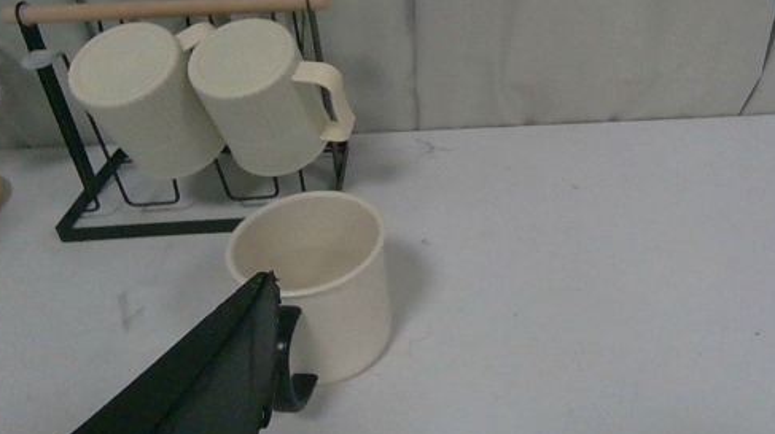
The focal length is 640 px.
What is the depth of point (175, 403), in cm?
7.0
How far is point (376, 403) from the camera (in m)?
0.380
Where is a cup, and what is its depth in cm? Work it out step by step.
Position in the image: (320, 240)
Opposite edges: (277, 200), (378, 356)
Size in pixels = sqrt((378 - 277)**2 + (356 - 200)**2) = 186 px
Actual size ~ 11.8 cm
Depth = focal length * actual size / size in pixels = 640 * 11.8 / 186 = 40.6 cm
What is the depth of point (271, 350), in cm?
9.7
